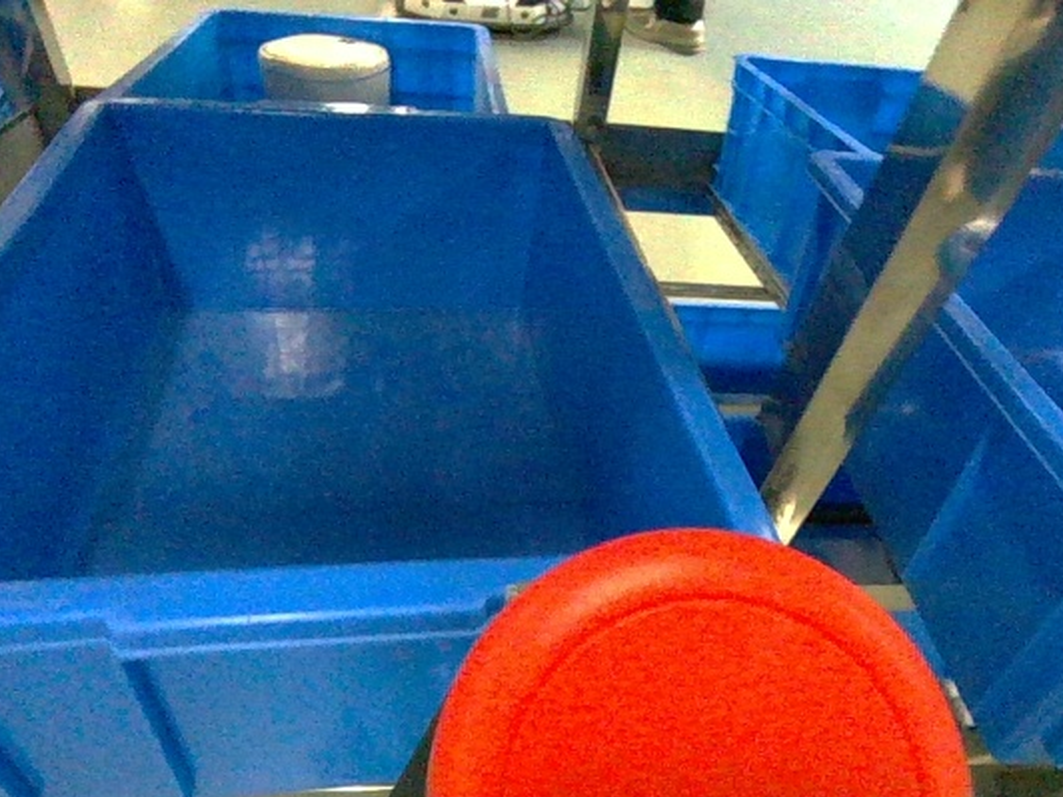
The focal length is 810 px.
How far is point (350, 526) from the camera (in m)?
0.552
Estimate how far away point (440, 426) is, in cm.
63.1
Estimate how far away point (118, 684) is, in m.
0.298
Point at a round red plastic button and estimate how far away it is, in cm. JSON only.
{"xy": [704, 750], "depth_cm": 6.1}
